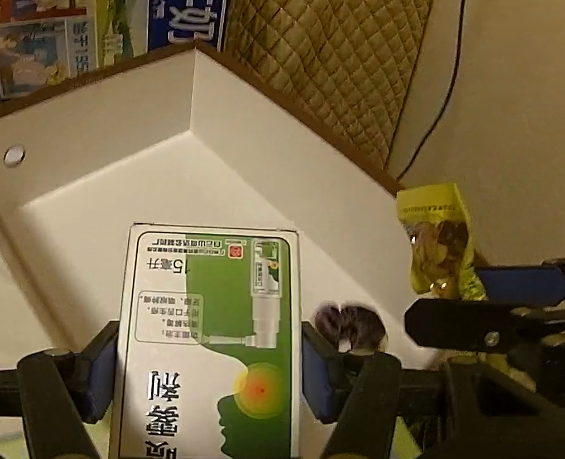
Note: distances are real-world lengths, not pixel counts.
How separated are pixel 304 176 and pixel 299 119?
2.03 inches

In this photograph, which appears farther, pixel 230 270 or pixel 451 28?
pixel 451 28

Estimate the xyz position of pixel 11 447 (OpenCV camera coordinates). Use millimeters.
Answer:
(-180, 153, 259)

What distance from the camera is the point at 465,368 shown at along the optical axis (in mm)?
94

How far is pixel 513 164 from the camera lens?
27.83 inches

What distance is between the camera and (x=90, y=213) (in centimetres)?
40.0

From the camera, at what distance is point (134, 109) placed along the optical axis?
16.37 inches

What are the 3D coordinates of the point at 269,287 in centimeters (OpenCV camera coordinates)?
(-0.4, 1.7, 13.5)

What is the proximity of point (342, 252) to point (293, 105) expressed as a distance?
13.2 centimetres

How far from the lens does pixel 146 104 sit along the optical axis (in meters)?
0.425

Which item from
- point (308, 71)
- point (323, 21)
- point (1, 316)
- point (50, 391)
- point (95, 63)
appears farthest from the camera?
point (308, 71)

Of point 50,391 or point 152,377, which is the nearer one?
point 50,391

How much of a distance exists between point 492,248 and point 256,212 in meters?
0.534

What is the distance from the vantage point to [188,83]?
1.469ft

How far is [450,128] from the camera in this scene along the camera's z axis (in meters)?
0.801

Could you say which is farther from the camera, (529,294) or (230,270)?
(529,294)

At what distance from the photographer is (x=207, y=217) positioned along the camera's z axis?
42.8cm

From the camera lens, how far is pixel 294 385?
0.125 m

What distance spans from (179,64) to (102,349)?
0.364m

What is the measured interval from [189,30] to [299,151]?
0.221m

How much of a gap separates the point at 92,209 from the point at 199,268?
310 millimetres

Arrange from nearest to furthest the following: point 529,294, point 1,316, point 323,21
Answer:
point 529,294 < point 1,316 < point 323,21

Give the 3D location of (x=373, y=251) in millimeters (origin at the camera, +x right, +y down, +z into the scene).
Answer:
(74, 18, 380)
